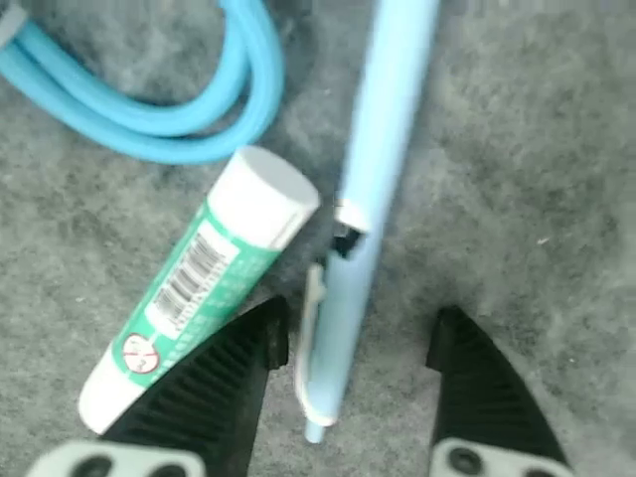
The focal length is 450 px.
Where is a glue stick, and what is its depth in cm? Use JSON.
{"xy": [261, 201], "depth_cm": 9.1}
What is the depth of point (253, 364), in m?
0.10
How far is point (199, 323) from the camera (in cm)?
10.7
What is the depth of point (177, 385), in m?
0.09
